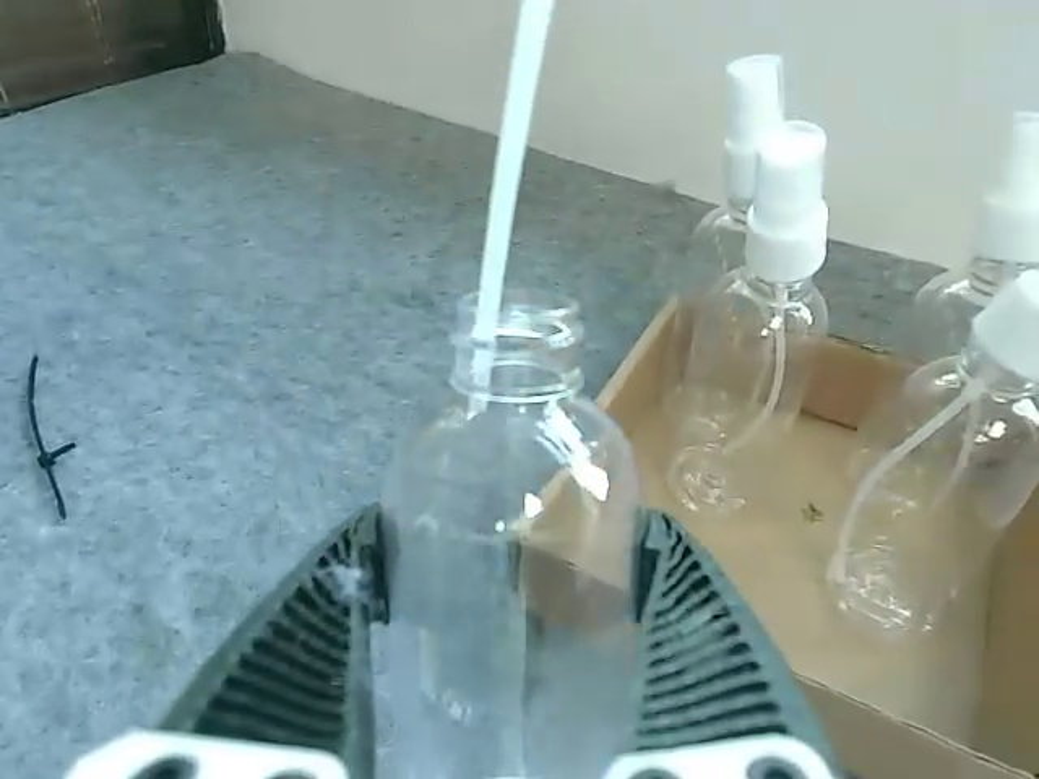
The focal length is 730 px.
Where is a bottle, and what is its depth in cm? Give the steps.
Position in the image: (758, 333)
Endpoints: (705, 300), (820, 341)
Size in pixels = √((820 − 705)² + (341 − 300)²) = 122 px
Physical size ≈ 3.9 cm
Distance from the camera = focal length × physical size ÷ size in pixels = 730 × 3.9 ÷ 122 = 23.3 cm
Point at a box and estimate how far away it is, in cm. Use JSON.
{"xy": [939, 701], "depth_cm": 22.4}
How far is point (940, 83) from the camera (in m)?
0.37
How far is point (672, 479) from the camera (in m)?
0.29
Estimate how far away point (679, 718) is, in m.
0.09
